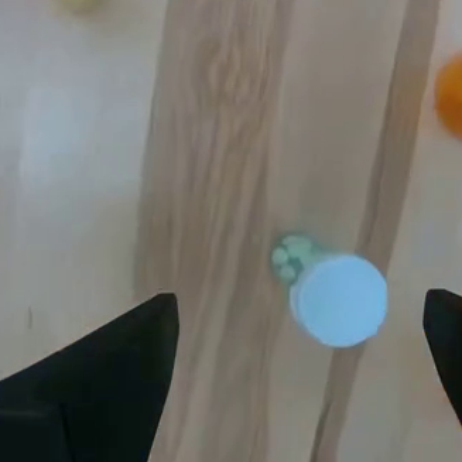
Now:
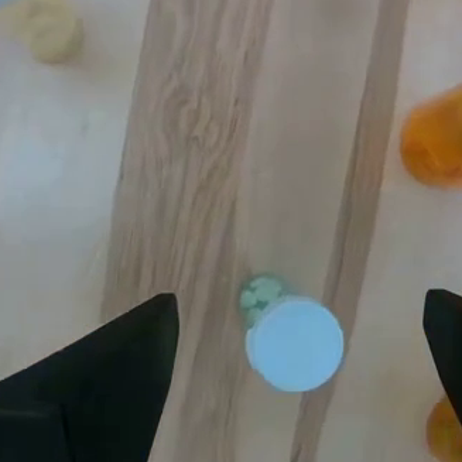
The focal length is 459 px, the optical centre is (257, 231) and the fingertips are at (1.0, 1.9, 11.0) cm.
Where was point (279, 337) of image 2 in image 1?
[327, 290]
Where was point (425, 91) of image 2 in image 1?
out of view
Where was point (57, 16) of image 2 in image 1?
out of view
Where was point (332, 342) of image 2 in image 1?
[377, 294]
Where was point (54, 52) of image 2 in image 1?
[79, 2]
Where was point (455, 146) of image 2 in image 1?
out of view
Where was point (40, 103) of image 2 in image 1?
[65, 58]
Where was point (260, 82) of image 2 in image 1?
[292, 30]
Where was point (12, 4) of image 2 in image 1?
out of view
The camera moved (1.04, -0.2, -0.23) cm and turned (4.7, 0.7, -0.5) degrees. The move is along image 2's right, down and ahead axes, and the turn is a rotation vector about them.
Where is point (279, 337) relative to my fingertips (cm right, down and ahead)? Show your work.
Match in image 1: (327, 290)
Lens distortion: small
Corrected for the turn = (327, 290) rotated by (-4.7, -0.7, 0.5) degrees = (322, 329)
Parallax in x = 322 - 279 = 43 px
Pixels from centre = 322 - 257 = 65 px
Depth = (focal length * move right - pixels from centre * move ahead) / parallax = (459 * 1.04 - 65 * (-0.23)) / 43 = (477.36 - (-14.95)) / 43 = 492.31 / 43 = 11.4 cm
Right of the camera = (x - centre x) * depth / focal length = (279 - 257) * 11.4 / 459 = 0.5 cm
Down from the camera = (y - centre y) * depth / focal length = (337 - 231) * 11.4 / 459 = 2.6 cm
Offset = (right, down, depth) - fingertips = (0.5, 2.6, 11.4) - (1.0, 1.9, 11.0) = (-0.5, 0.7, 0.4) cm
If I closed now, would that point be between the fingertips? yes
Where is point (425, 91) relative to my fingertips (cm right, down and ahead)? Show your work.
Match in image 1: out of view, so can't triangulate
Depth: about 19.0 cm
Right of the camera = (x - centre x) * depth / focal length = (425 - 257) * 19.0 / 459 = 7.0 cm
Down from the camera = (y - centre y) * depth / focal length = (91 - 231) * 19.0 / 459 = -5.8 cm
Offset = (right, down, depth) - fingertips = (7.0, -5.8, 19.0) - (1.0, 1.9, 11.0) = (6.0, -7.7, 8.0) cm
If I closed now, would that point be between the fingertips? no
